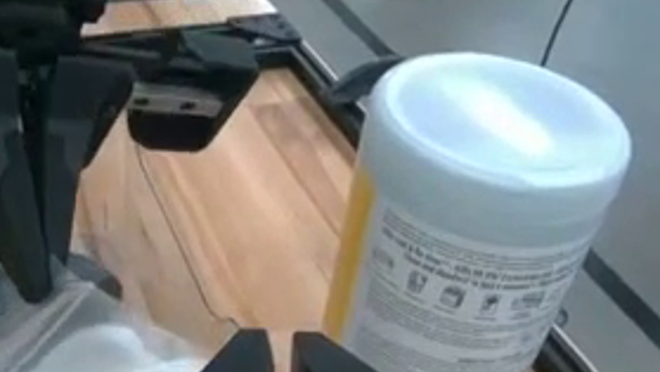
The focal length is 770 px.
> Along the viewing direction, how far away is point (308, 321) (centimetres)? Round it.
51
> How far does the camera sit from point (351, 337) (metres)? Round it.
0.37
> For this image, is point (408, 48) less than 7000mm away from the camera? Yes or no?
yes
